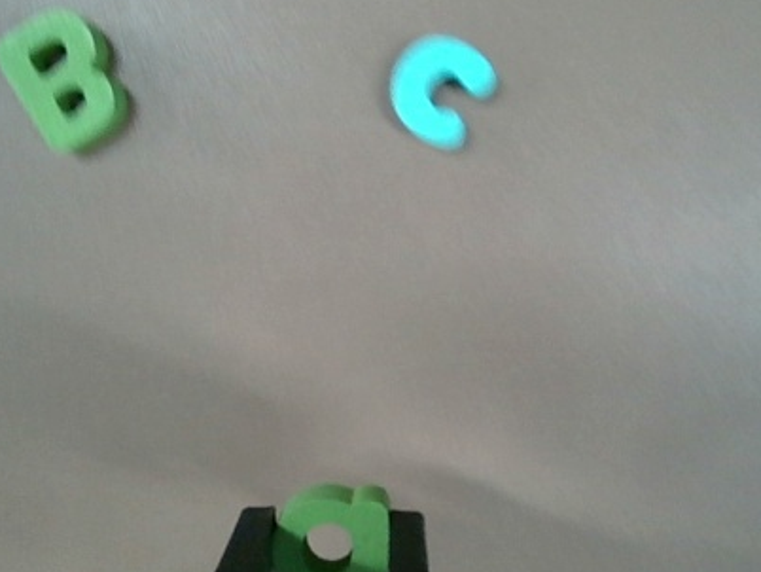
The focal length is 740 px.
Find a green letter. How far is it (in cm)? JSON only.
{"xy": [53, 57], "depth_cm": 18.7}
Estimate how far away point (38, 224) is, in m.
0.19
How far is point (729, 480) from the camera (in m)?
0.20
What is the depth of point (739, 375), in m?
0.20
